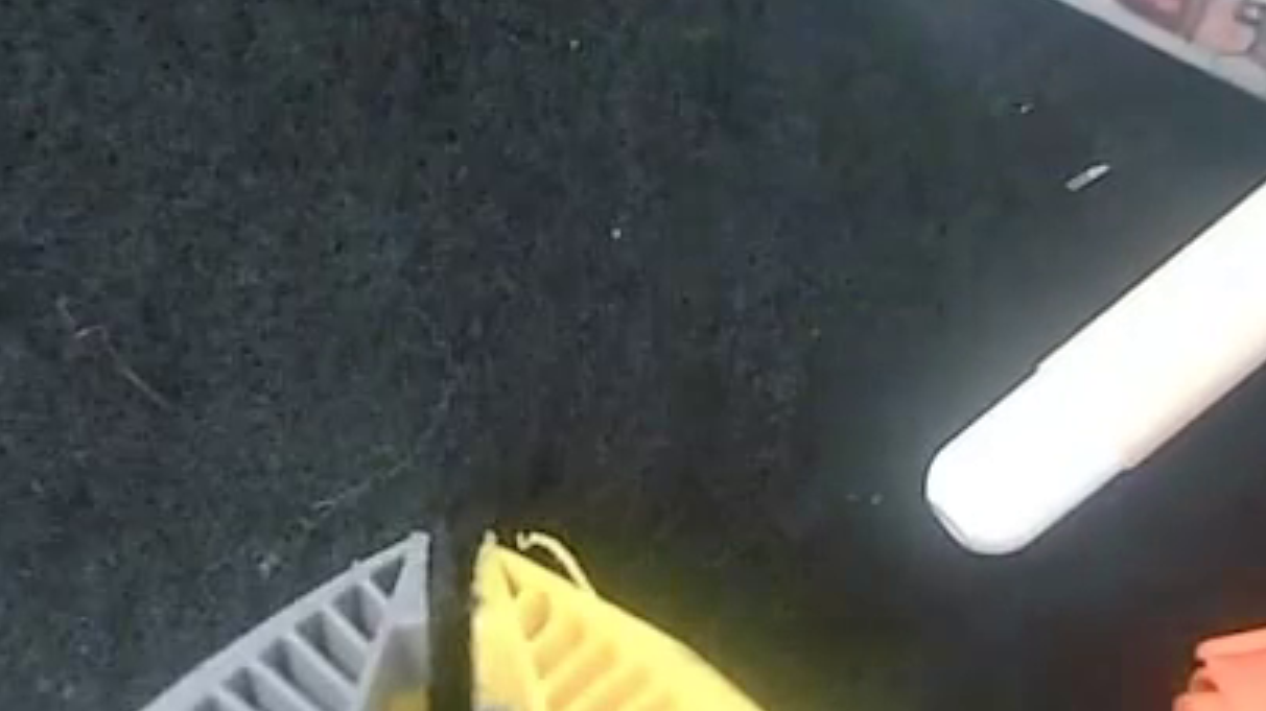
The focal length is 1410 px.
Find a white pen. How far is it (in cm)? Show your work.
Location: (1189, 352)
Edge pixels: (1138, 286), (1224, 394)
Apparent size = √((1224 - 1138)² + (394 - 286)²) = 138 px
True size ≈ 1.4 cm
Distance from the camera = focal length · true size / apparent size = 1410 · 1.4 / 138 = 14.3 cm
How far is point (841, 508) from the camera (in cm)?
14.9
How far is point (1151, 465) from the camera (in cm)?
14.5
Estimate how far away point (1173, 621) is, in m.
0.143
